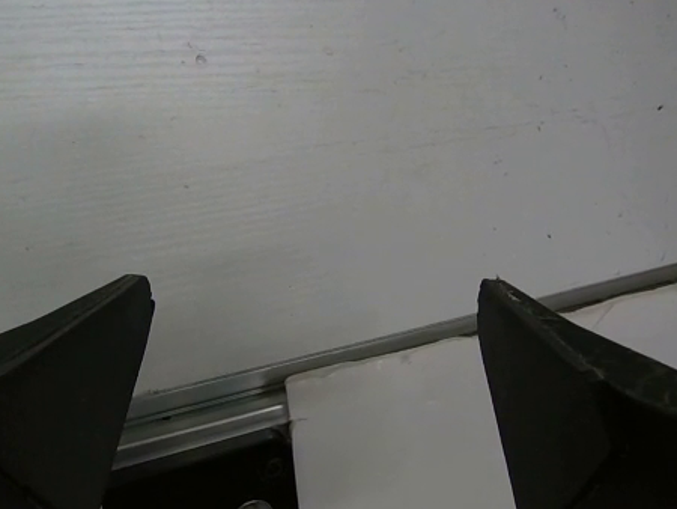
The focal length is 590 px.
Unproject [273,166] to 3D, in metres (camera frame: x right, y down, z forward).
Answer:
(-0.027, -0.037, 0.245)

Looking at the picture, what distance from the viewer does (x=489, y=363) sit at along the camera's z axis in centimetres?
14.1

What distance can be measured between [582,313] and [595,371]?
25.8 centimetres

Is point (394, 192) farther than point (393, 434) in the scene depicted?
No

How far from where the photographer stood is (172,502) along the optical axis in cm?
25.6

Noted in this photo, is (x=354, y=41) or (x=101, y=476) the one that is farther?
(x=354, y=41)

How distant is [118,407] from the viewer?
0.425 ft

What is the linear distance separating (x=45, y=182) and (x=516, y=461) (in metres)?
0.183

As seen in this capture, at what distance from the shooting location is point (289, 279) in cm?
25.8

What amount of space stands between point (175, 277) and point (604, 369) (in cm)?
18.4

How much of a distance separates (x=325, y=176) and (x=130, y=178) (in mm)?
81

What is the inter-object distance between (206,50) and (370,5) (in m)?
0.074

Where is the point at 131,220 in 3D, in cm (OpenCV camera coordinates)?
(-8.0, -1.3, 22.7)

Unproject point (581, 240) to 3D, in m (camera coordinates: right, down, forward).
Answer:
(0.131, -0.008, 0.321)

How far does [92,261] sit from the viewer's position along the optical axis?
225 mm

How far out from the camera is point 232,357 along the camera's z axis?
256mm

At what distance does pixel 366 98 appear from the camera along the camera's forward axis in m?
0.254

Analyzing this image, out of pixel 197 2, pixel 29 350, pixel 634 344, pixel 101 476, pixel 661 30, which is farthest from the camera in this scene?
pixel 634 344

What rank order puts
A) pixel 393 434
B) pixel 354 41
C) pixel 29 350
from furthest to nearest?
1. pixel 393 434
2. pixel 354 41
3. pixel 29 350

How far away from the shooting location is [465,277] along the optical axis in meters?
0.295

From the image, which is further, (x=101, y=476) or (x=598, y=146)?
(x=598, y=146)

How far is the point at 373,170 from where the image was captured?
263mm

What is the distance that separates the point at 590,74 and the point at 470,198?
94 mm
